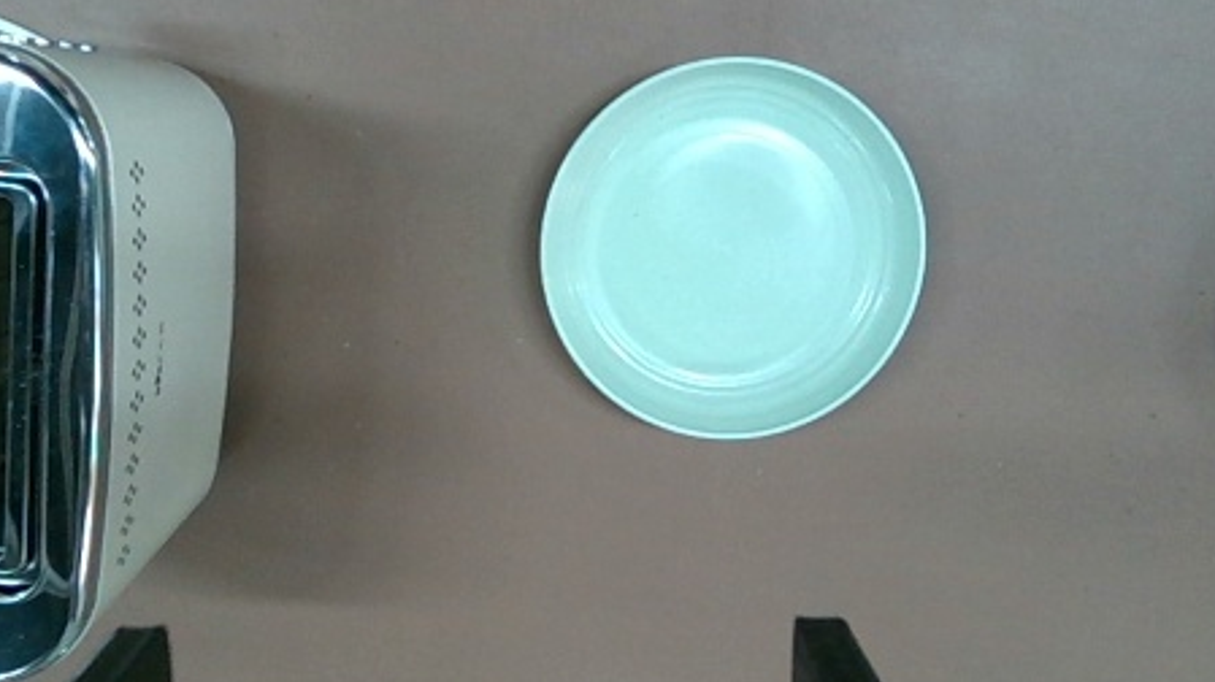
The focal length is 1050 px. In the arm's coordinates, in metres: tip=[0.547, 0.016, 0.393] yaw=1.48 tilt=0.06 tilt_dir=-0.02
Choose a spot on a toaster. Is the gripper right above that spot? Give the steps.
Toaster: pixel (33, 182)
Spot straight below the gripper: (533, 255)
Error right in the image ≈ -0.174 m
Error up in the image ≈ 0.058 m
Image right, in the arm's axes = (cos(yaw), sin(yaw)) = (cos(1.48), sin(1.48)) = (0.091, 0.996)
Image up, in the arm's axes = (-sin(yaw), cos(yaw)) = (-0.996, 0.091)
Move = error right × image right + error up × image up = -0.174 × (0.091, 0.996) + 0.058 × (-0.996, 0.091) = (-0.074, -0.168) m
Target = tip + move = (0.547, 0.016) + (-0.074, -0.168) = (0.473, -0.152) m
Distance to move = √((-0.074)² + (-0.168)²) = 0.184 m
Lined up (within 0.02 m)? 0.184 ≥ 0.02, so no
